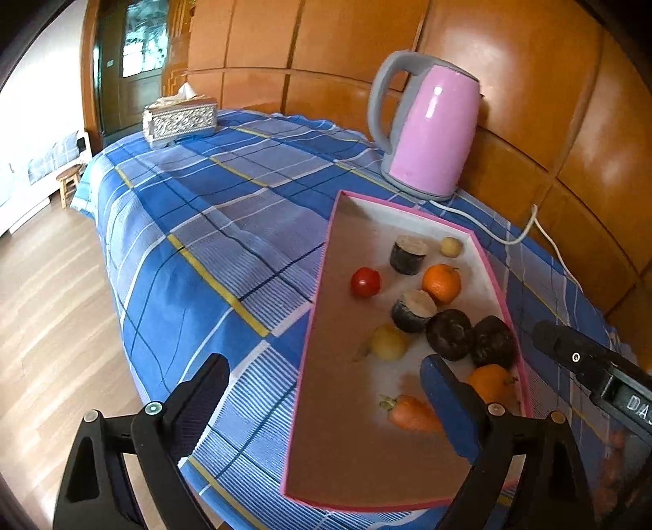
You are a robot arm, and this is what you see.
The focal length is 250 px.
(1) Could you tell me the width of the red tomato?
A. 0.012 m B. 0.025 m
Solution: B
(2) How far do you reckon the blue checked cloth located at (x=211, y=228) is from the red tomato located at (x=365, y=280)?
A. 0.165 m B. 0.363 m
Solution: A
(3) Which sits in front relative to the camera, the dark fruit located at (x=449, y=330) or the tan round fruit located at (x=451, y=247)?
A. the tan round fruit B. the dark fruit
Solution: B
